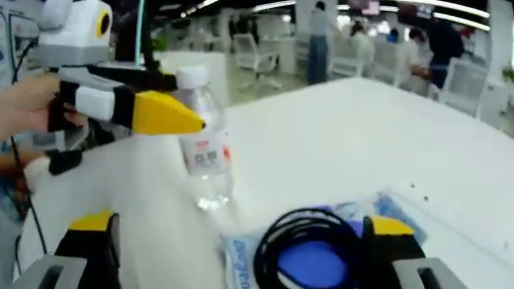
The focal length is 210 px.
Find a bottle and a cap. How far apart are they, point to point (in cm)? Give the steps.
Bottle: pixel (205, 148), depth ≈ 21.2 cm
Cap: pixel (192, 76), depth ≈ 19.8 cm
Gap across the image ≈ 7.3 cm
Depth gap = 21.2 - 19.8 = 1.4 cm
Straight-line distance = √(gap across the image² + depth gap²) = √(7.3² + 1.4²) = 7.4 cm
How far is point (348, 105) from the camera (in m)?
0.536
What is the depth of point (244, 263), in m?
0.168
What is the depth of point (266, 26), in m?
4.978
